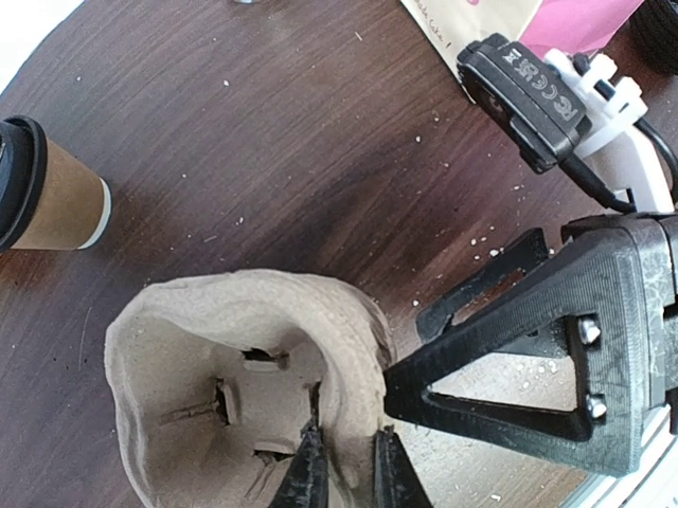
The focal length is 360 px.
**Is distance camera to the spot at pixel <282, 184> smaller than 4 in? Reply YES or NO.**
NO.

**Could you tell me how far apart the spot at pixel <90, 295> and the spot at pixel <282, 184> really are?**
approx 6.9 in

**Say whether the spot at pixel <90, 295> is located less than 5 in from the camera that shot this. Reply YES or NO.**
NO.

